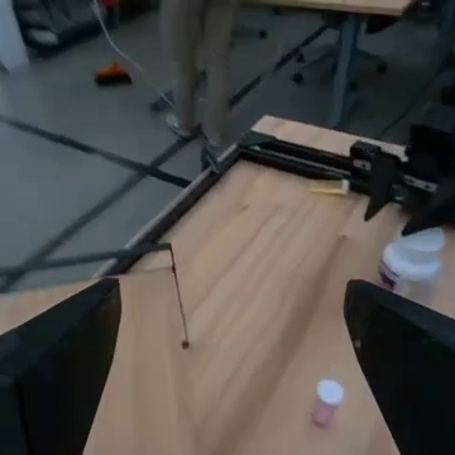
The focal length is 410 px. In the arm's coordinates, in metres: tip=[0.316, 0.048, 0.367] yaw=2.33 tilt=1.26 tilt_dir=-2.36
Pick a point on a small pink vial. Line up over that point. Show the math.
Small pink vial: pixel (330, 389)
Going straight down, the gripper lands: below the picture
Gap right in the picture ≈ 0.096 m
Gap up in the picture ≈ 0.150 m
Picture right, in the arm's axes = (cos(yaw), sin(yaw)) = (cos(2.33), sin(2.33)) = (-0.688, 0.725)
Picture up, in the arm's axes = (-sin(yaw), cos(yaw)) = (-0.725, -0.688)
Move = gap right · picture right + gap up · picture up = 0.096 · (-0.688, 0.725) + 0.150 · (-0.725, -0.688) = (-0.175, -0.034) m
Target = tip + move = (0.316, 0.048) + (-0.175, -0.034) = (0.141, 0.014) m
Length of the move = √((-0.175)² + (-0.034)²) = 0.178 m
Already lined up (within 0.02 m)? 0.178 ≥ 0.02, so no
